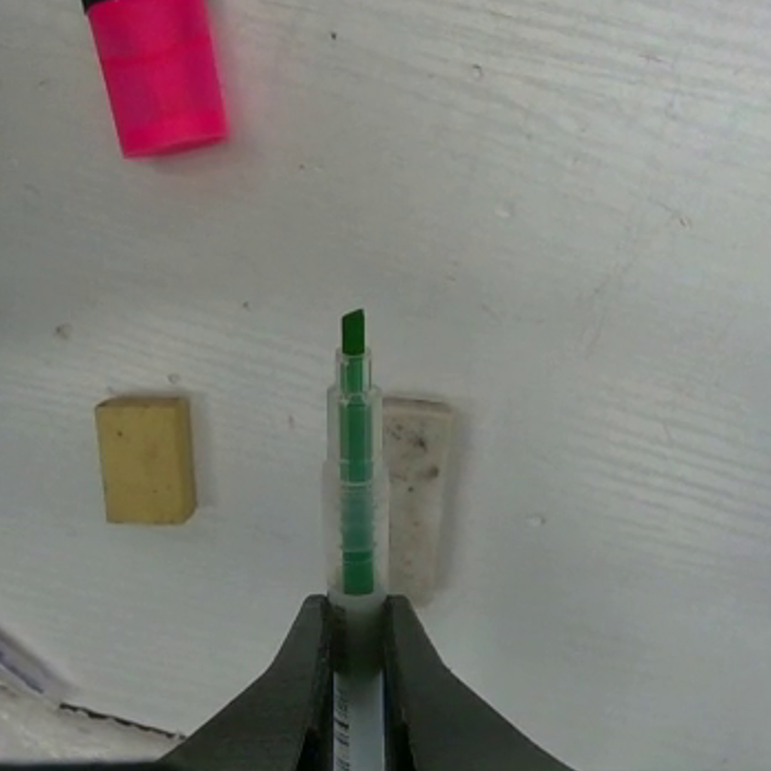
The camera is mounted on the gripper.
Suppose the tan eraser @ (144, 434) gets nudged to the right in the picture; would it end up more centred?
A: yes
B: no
A

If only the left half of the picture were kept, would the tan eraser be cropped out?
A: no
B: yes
A

